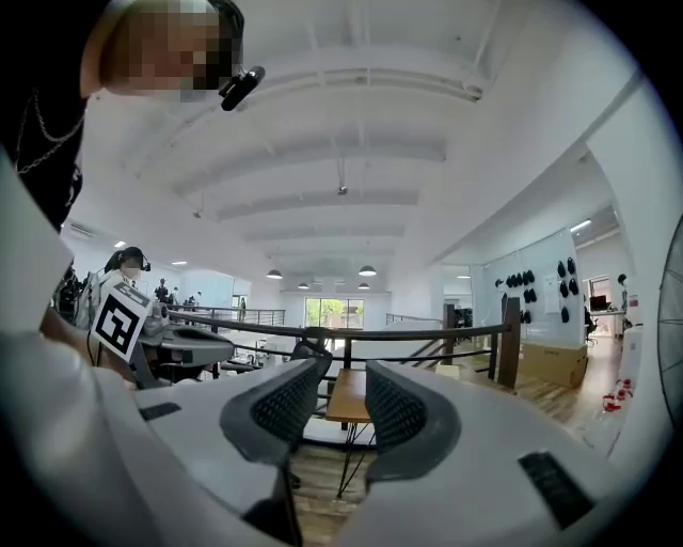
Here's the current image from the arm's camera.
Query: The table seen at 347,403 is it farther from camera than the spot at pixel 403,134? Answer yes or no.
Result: No.
